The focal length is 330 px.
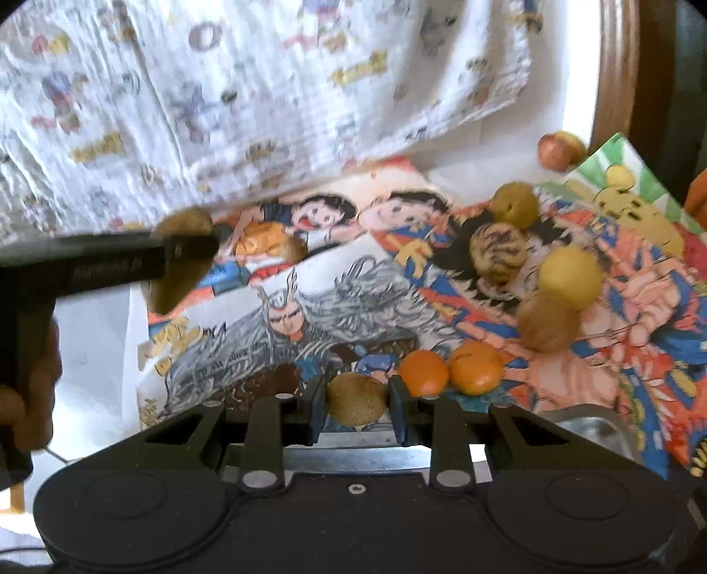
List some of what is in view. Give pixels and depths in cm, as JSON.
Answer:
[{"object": "kiwi", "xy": [356, 398], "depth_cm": 12.4}]

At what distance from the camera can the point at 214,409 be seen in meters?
0.08

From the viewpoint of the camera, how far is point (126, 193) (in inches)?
11.92

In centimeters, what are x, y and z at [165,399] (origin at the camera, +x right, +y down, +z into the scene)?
(-14.5, 7.2, 21.3)

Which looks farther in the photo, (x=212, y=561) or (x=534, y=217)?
(x=534, y=217)

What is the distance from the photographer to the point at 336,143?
0.36m

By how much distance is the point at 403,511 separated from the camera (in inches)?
1.91

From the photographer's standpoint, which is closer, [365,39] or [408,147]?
[365,39]

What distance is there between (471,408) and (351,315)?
11.9 centimetres

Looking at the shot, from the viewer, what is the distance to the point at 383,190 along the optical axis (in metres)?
0.41

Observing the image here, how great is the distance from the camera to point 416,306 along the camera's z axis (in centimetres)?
27.0

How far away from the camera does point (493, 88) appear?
1.208 feet

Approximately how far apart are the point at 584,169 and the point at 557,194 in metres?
0.13

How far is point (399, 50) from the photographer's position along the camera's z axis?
0.29 m

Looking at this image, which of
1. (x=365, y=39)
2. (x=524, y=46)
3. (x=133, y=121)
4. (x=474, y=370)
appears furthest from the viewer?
(x=524, y=46)

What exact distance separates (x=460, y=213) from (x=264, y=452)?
359 millimetres

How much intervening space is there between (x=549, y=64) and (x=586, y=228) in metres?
0.34

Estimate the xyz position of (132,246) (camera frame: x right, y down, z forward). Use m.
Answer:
(-0.098, -0.026, 0.119)
